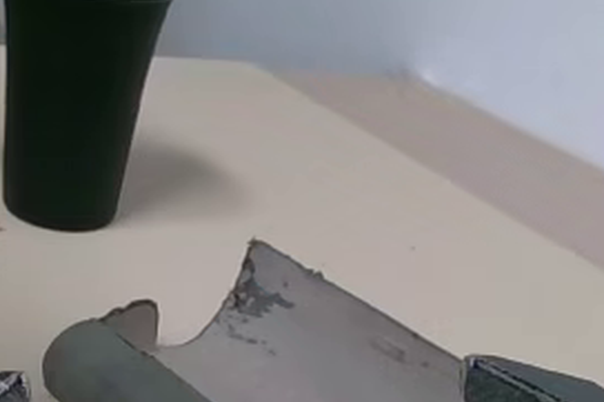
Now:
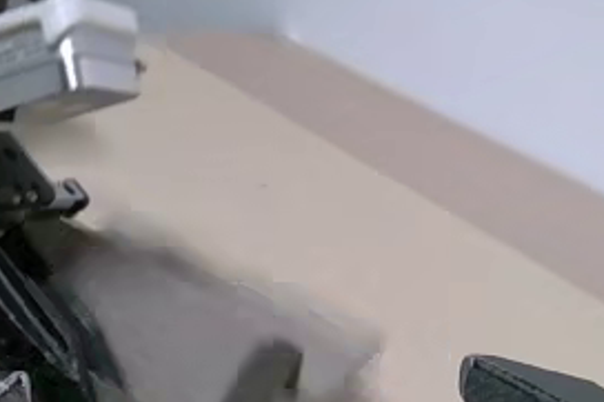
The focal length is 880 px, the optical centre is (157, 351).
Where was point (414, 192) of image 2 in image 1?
[567, 253]
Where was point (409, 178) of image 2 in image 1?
[560, 238]
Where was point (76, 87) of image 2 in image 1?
moved
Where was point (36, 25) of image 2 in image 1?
moved
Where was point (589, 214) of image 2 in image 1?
out of view
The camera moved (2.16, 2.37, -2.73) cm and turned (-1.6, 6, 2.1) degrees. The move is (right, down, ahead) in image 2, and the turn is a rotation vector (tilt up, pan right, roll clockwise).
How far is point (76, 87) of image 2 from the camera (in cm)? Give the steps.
Match in image 1: it moved, so can't triangulate
Depth ≈ 25.7 cm
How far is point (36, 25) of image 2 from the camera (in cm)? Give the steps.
Match in image 1: it moved, so can't triangulate
Depth ≈ 25.9 cm
